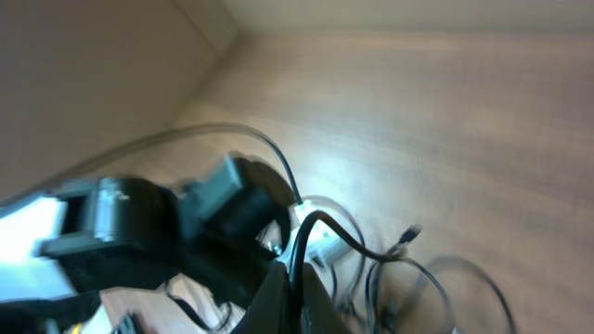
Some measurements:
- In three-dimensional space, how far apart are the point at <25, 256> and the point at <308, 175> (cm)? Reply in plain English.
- Going straight from the point at <25, 256> to the point at <308, 175> covers 39.9 cm.
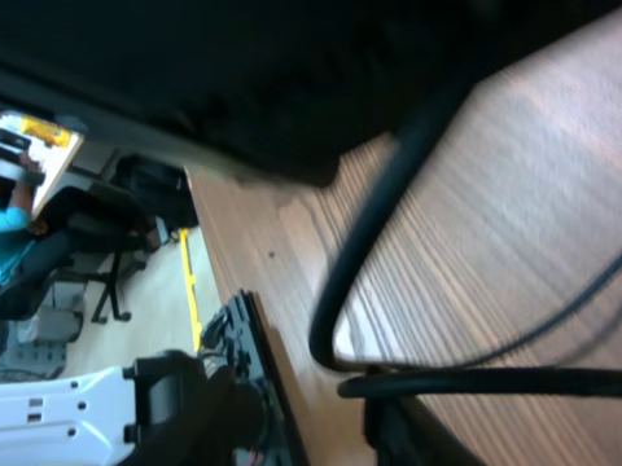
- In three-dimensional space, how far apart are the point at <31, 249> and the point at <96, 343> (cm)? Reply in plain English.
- Going straight from the point at <31, 249> to the point at <96, 343> covers 74.4 cm.
